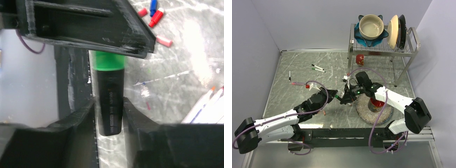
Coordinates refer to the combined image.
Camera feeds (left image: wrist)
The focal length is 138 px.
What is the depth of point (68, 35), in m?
0.10
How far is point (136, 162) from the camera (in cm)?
7.7
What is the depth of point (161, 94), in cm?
25.9
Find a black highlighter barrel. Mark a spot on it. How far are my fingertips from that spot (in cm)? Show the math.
Where the fingertips would meet: at (109, 100), depth ~ 14.9 cm
Black highlighter barrel: at (109, 105), depth ~ 12.4 cm
Forward = object depth - fingertip depth = 12.4 - 14.9 = -2.5 cm
Right of the fingertips ~ 0.1 cm
Down from the fingertips ~ 0.1 cm
Total distance = sqrt(forward**2 + right**2 + down**2) = sqrt((-2.5)**2 + 0.1**2 + 0.1**2) = 2.5 cm
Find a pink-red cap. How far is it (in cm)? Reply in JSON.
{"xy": [164, 41], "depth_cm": 26.7}
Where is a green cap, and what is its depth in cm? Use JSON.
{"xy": [109, 59], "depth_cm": 10.8}
